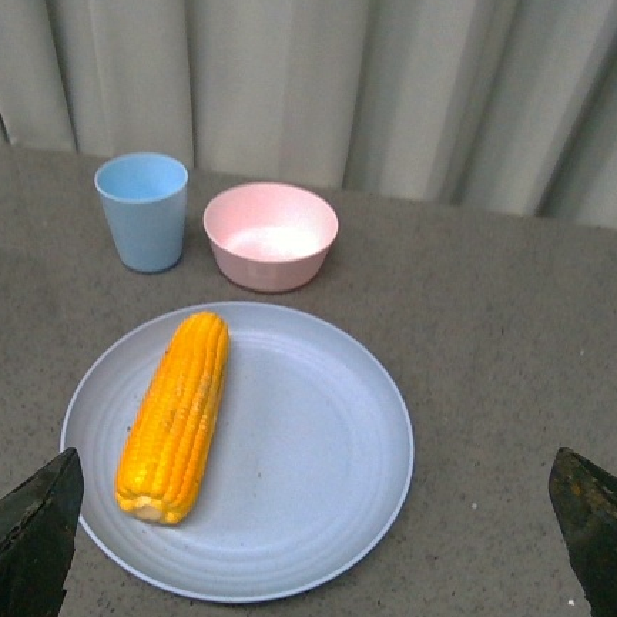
Query: If the corn is the target, which direction of camera turn would worsen the aim, right or left? Format: JSON
Result: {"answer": "right"}
Query: In an upside-down mirrored copy of this picture, flipped only top to bottom, which half holds the corn: right or left? Format: JSON
Result: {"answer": "left"}
